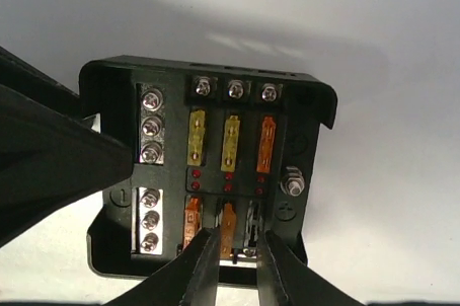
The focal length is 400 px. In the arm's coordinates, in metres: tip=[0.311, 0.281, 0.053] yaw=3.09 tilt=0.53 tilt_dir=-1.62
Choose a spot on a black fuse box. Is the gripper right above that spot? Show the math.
Black fuse box: pixel (220, 138)
Where the gripper would land: (230, 226)
Error right in the image ≈ -0.004 m
Error up in the image ≈ 0.036 m
Image right, in the arm's axes = (cos(yaw), sin(yaw)) = (cos(3.09), sin(3.09)) = (-0.999, 0.052)
Image up, in the arm's axes = (-sin(yaw), cos(yaw)) = (-0.052, -0.999)
Move = error right × image right + error up × image up = -0.004 × (-0.999, 0.052) + 0.036 × (-0.052, -0.999) = (0.002, -0.036) m
Goal = tip + move = (0.311, 0.281) + (0.002, -0.036) = (0.313, 0.245) m
Length of the move = √(0.002² + (-0.036)²) = 0.036 m
Lined up (within 0.02 m)? 0.036 ≥ 0.02, so no
